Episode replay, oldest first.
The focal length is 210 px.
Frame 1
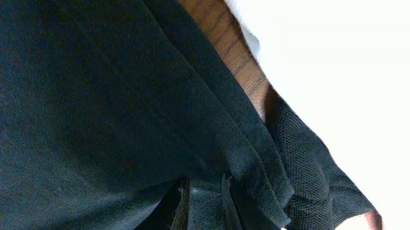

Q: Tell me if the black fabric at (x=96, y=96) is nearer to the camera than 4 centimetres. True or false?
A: False
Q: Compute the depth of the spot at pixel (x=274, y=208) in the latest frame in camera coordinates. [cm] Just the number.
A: 9.0
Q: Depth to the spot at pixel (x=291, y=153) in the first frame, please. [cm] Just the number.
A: 8.8
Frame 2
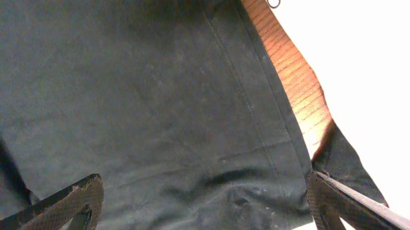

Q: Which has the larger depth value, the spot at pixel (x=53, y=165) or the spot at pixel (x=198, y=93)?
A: spot at pixel (x=53, y=165)
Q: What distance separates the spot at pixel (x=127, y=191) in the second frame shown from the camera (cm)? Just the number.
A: 22.6
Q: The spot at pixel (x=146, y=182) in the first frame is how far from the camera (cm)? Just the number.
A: 9.0
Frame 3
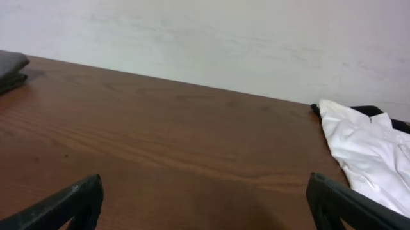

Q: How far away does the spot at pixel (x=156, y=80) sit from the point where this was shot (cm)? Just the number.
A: 61.4
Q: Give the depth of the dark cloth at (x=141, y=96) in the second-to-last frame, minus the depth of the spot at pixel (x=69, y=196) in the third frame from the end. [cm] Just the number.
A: 9.6
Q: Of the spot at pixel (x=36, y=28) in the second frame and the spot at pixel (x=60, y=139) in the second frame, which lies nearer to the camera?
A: spot at pixel (x=36, y=28) in the second frame
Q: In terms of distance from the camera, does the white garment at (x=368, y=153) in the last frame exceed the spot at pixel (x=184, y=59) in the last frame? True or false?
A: False
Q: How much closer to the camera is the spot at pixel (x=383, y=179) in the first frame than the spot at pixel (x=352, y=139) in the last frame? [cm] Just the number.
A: 30.0
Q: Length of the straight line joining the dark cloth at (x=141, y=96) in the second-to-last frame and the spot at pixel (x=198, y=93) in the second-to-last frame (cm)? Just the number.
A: 5.3
